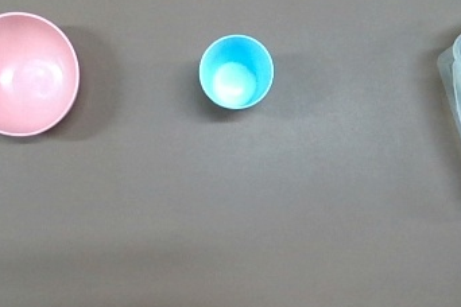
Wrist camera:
Work out how far the pink bowl at [16, 73] is from the blue bowl at [235, 70].
1: 25.4 cm
2: 43.9 cm
3: 76.0 cm
4: 131.5 cm
1: 25.4 cm
For my lab report, what is the width of the blue bowl at [235, 70]?
1: 4.0 cm
2: 8.0 cm
3: 1.0 cm
4: 2.0 cm
2: 8.0 cm
